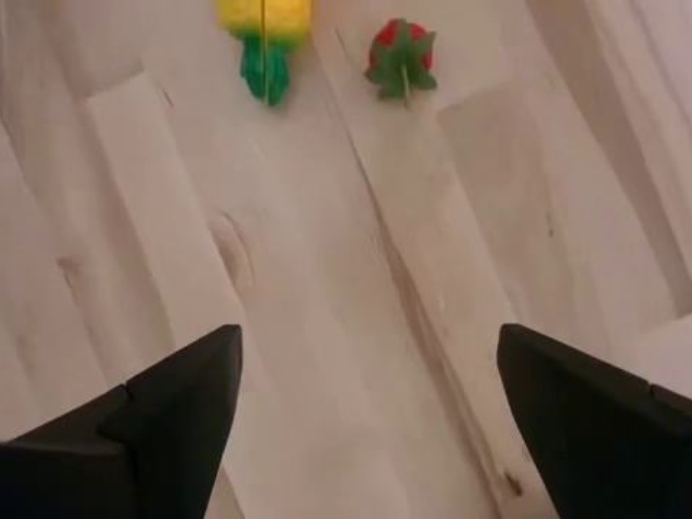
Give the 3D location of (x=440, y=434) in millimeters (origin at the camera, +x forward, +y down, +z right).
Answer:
(259, 97, 52)

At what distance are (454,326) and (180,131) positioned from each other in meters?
0.187

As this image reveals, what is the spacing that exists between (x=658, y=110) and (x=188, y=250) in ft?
0.870

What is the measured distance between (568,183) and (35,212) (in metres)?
0.300

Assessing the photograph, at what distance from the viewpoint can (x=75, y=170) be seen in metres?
0.264

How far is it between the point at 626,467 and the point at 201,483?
2.69 inches

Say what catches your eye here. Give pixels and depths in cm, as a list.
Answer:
- small strawberry [398, 54]: 22.6 cm

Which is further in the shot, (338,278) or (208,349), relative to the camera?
(338,278)

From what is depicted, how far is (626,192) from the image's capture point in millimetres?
252

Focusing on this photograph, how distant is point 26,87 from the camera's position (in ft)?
0.867

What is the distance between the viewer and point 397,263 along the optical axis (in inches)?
10.15

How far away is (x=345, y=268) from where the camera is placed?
0.259m

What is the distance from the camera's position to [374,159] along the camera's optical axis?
25.7 cm

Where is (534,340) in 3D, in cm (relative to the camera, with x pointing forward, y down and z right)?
(9.7, 1.7, 3.9)

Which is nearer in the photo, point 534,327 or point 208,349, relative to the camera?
point 208,349

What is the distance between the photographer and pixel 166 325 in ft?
0.867

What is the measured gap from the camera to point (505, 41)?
0.828ft
